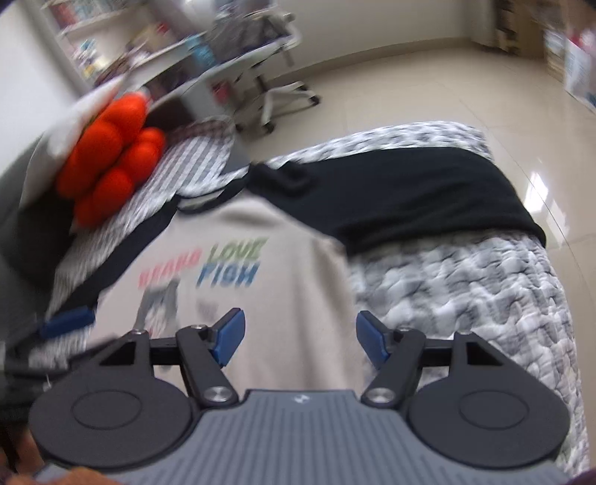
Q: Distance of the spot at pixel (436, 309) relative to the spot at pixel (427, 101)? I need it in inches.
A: About 52.3 inches.
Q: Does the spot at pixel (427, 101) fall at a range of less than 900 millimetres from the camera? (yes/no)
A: No.
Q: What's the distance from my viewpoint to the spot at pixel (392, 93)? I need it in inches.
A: About 50.8 inches.
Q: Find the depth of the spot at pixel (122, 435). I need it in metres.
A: About 0.038 metres.
